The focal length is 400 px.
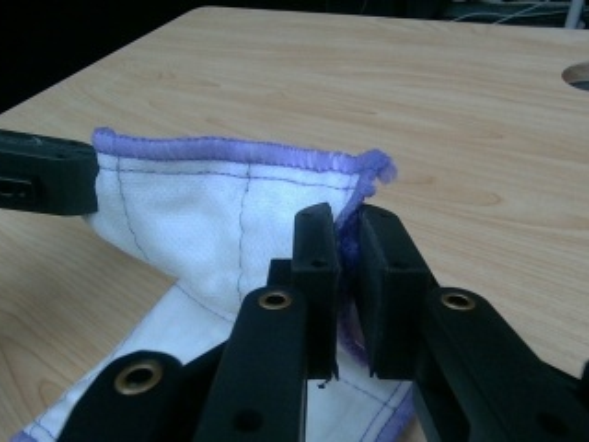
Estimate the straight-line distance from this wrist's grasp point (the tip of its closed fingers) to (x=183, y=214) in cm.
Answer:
4.9

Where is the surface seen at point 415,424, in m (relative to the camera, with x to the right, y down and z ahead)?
(0.048, 0.081, 0.158)

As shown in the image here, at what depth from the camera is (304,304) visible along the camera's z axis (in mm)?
67

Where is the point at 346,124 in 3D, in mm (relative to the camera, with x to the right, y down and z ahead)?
(42, -78, 322)

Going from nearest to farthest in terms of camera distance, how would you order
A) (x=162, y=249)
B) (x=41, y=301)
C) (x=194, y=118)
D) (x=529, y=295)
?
(x=162, y=249) → (x=529, y=295) → (x=41, y=301) → (x=194, y=118)

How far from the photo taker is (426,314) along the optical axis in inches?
2.75

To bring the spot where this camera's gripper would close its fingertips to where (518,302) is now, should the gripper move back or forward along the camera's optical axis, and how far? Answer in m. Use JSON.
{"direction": "forward", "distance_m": 0.076}

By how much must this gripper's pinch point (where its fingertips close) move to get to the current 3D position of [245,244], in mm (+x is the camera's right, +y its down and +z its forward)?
(-25, 0, 2)

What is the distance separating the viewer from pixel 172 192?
12.6 centimetres

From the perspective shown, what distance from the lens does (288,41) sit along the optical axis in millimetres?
468

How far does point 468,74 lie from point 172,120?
0.891 feet

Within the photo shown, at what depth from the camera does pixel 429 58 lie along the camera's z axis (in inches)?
14.81

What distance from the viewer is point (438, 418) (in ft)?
0.213

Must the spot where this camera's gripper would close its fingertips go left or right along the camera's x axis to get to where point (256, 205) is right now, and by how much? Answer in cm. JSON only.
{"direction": "left", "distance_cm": 2.1}

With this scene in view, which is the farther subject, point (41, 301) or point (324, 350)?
point (41, 301)

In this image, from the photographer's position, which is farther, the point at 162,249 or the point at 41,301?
the point at 41,301

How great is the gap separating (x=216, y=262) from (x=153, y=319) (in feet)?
0.343

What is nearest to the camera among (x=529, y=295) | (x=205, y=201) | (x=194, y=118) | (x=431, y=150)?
(x=205, y=201)

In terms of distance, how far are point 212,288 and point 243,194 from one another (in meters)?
0.036

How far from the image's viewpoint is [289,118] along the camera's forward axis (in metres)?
0.344

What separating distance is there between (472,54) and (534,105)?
10.1cm

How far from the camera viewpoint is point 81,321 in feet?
0.758

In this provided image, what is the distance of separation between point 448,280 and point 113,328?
0.600ft

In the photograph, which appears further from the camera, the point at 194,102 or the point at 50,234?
the point at 194,102

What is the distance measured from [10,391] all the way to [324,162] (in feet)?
0.702

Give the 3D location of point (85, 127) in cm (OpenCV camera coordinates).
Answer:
(-21.1, -9.4, 40.6)

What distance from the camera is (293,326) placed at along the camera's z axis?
6.3 cm
